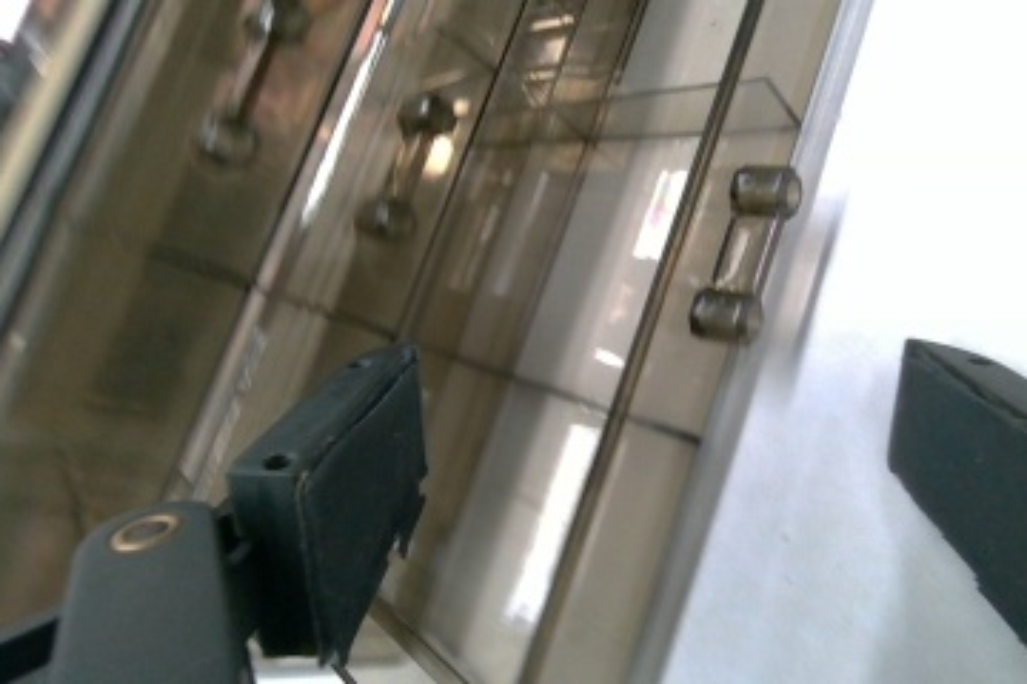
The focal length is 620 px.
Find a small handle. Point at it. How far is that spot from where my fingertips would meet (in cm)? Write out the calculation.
Where the fingertips would meet: pixel (643, 383), depth ≈ 11.4 cm
Small handle: pixel (765, 189), depth ≈ 11.6 cm
Forward = object depth - fingertip depth = 11.6 - 11.4 = 0.2 cm
Right of the fingertips ≈ 2.3 cm
Down from the fingertips ≈ -3.6 cm
Straight-line distance = sqrt(forward^2 + right^2 + down^2) = sqrt(0.2^2 + 2.3^2 + (-3.6)^2) = 4.3 cm
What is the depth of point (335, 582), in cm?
6.9
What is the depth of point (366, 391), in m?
0.082
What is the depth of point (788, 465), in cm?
11.6
